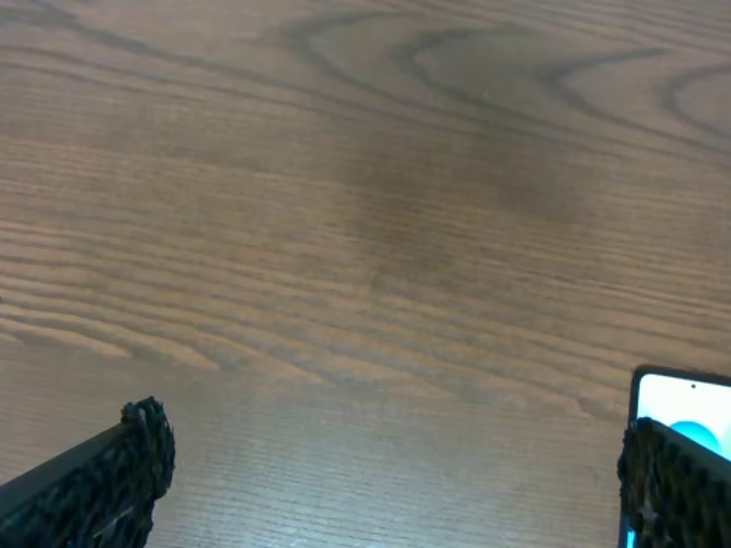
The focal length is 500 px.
Of the spot at pixel 108,489 and the spot at pixel 419,248, the camera is closer to the spot at pixel 108,489.
The distance between the lens and the spot at pixel 588,57 is 14.7 in.
The spot at pixel 405,218 lies at roughly 13.9 in from the camera.
The spot at pixel 252,134 lies at a distance from the spot at pixel 483,216 of about 7.1 in.
The camera is separated from the spot at pixel 494,483 by 12.4 in.
Measured point to point, the spot at pixel 419,248 and the spot at pixel 405,218 are 1.0 in apart.
From the viewpoint of this photo, the spot at pixel 252,134 is 14.6 in away.
